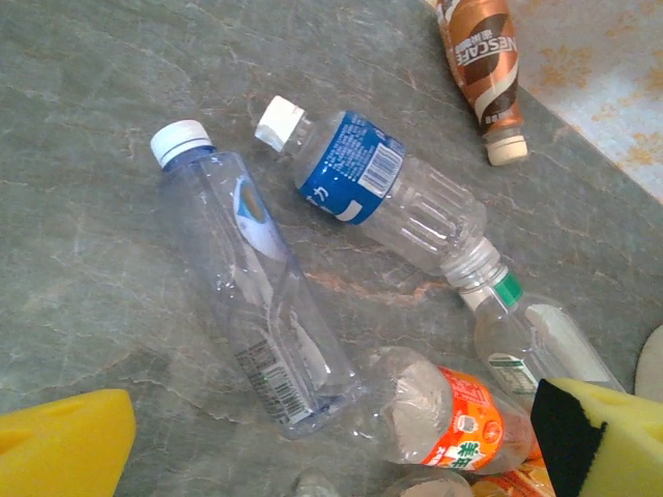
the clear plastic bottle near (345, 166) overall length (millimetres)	157
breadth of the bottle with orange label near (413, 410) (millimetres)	58
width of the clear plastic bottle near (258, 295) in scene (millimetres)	50
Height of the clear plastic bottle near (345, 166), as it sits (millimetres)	64
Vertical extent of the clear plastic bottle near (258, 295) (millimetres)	53
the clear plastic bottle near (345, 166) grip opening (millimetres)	61
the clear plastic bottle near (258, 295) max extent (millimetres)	179
